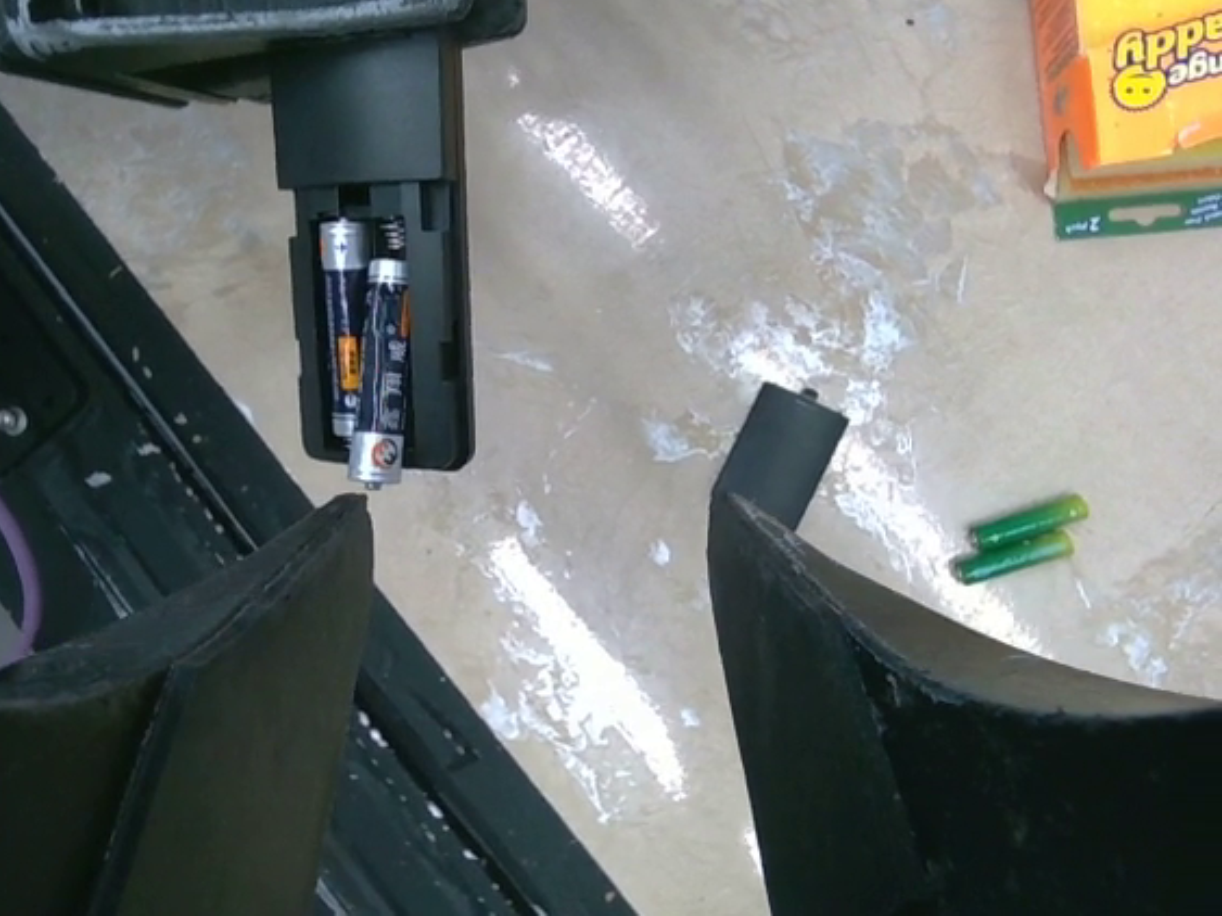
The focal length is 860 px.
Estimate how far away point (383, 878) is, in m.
0.37
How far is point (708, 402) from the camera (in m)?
0.36
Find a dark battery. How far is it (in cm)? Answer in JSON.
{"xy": [341, 237], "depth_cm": 16.2}
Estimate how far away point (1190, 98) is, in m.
0.29
